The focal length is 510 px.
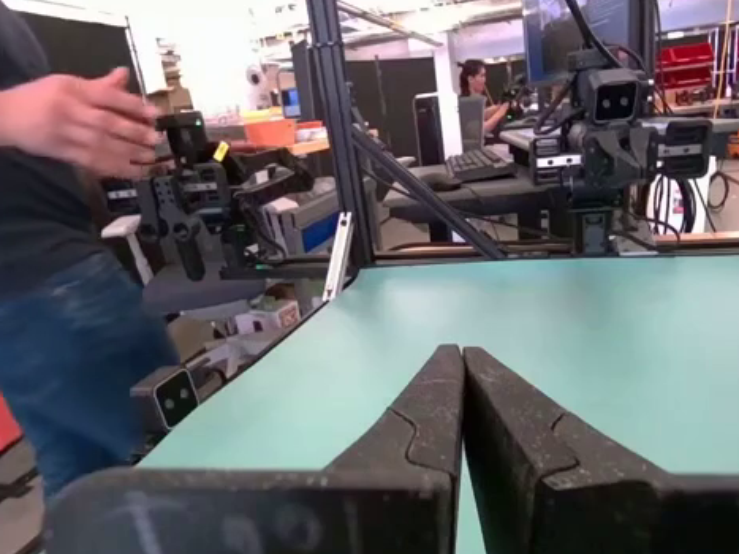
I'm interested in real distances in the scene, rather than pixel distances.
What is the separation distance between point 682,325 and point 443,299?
280 millimetres

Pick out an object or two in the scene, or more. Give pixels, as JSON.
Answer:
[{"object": "person", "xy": [11, 230]}]

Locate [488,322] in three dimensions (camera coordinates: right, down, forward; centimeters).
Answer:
(13.7, 5.2, 57.5)

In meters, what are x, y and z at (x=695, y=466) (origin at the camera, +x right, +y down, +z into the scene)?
(0.210, 0.122, 0.310)

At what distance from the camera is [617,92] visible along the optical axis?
1.732 ft

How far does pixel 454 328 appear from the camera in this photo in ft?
1.889

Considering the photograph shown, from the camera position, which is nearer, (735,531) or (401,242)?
(735,531)

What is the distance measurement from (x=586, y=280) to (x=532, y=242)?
0.533 feet

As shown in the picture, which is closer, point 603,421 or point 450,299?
point 603,421

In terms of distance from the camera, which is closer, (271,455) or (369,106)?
(271,455)

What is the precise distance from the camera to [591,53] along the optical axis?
0.569m

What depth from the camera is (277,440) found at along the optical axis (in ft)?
1.403

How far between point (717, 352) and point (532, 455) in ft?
1.550

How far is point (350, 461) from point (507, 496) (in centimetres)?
2.4

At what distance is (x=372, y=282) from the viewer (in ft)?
2.567

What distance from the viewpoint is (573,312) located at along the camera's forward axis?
1.833 ft

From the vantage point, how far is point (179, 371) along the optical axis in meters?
0.498

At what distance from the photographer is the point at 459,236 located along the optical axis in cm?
89.0
